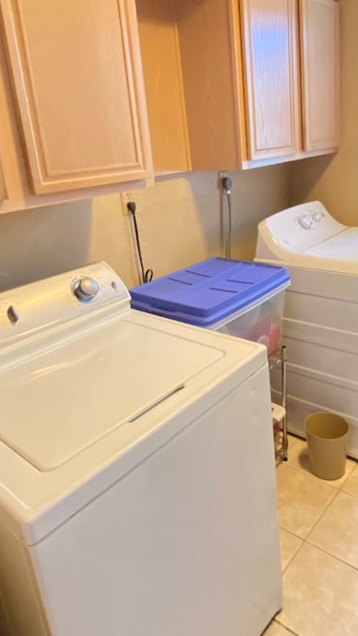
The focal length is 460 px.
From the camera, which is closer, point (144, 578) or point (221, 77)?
point (144, 578)

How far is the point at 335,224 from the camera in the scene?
2.41 m

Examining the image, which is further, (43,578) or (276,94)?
(276,94)

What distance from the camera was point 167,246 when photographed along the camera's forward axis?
2041 mm

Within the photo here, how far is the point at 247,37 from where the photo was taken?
5.39ft

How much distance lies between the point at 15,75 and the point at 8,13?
0.14 m

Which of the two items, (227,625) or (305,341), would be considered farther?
(305,341)

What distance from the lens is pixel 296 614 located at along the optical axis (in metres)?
1.55

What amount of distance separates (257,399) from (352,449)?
1107mm

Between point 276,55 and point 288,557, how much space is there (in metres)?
1.96

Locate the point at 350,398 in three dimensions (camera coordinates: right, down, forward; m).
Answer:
(0.75, 0.34, 1.99)

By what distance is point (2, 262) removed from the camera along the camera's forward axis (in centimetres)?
150

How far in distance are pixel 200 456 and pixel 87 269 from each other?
2.36ft

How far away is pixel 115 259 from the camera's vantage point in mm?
1843

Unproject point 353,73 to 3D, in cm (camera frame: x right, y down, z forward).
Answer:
(91, -128, 218)

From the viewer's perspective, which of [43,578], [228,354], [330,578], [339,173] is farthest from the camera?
[339,173]

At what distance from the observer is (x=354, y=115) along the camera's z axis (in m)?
2.25

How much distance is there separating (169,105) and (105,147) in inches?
27.8

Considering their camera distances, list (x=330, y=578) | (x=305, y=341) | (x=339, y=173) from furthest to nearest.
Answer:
1. (x=339, y=173)
2. (x=305, y=341)
3. (x=330, y=578)

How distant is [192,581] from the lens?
1147mm

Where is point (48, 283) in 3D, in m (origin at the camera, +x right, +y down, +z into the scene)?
(-0.39, -0.12, 1.42)

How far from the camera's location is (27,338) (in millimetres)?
1329

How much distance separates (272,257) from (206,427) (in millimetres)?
1168
